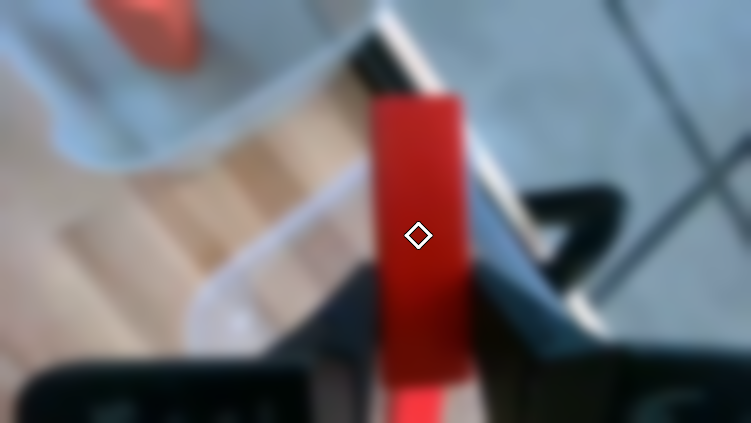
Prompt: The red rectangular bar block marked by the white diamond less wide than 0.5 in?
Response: no

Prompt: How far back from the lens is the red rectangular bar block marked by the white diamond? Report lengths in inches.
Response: 3.8

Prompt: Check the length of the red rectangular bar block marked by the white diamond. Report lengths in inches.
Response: 2.9

